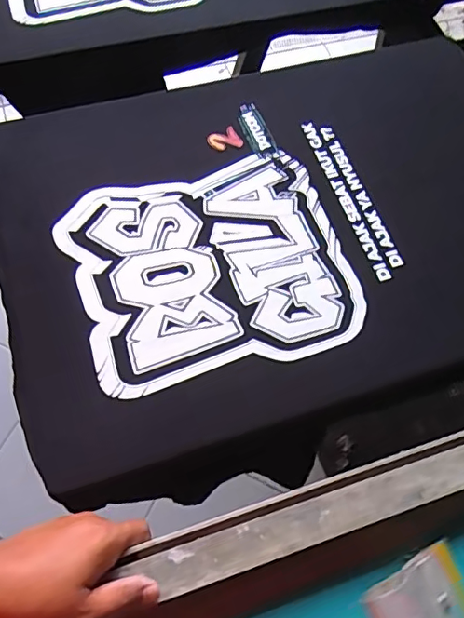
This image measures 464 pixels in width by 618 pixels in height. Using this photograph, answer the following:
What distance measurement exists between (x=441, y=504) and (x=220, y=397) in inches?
7.66

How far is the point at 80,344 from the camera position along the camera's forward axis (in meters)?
0.476

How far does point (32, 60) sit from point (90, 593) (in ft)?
1.827

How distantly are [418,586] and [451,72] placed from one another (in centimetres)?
57.4

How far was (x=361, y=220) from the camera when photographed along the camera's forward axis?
55.1 centimetres

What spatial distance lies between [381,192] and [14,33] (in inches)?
19.32

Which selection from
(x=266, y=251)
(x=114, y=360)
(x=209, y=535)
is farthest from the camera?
(x=266, y=251)

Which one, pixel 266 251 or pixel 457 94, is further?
pixel 457 94

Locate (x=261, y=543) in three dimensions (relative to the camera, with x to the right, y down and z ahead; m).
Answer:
(0.022, 0.174, 0.402)

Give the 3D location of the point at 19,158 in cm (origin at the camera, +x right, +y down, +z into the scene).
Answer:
(-23.2, -16.4, 55.7)

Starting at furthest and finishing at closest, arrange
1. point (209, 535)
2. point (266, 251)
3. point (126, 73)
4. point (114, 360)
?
point (126, 73), point (266, 251), point (114, 360), point (209, 535)

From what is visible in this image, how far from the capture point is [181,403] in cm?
45.5

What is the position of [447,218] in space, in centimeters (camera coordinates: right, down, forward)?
(23.0, -9.8, 56.1)

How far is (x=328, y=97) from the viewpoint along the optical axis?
2.008 ft

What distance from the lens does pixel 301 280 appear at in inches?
20.34

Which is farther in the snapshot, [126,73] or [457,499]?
[126,73]

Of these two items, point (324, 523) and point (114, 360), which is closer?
point (324, 523)

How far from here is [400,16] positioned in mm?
743

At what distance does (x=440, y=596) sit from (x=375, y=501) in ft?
0.237

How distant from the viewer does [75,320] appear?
1.589ft

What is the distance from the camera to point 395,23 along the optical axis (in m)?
0.759

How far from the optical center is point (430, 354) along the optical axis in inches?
19.32

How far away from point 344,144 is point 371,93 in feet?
0.294
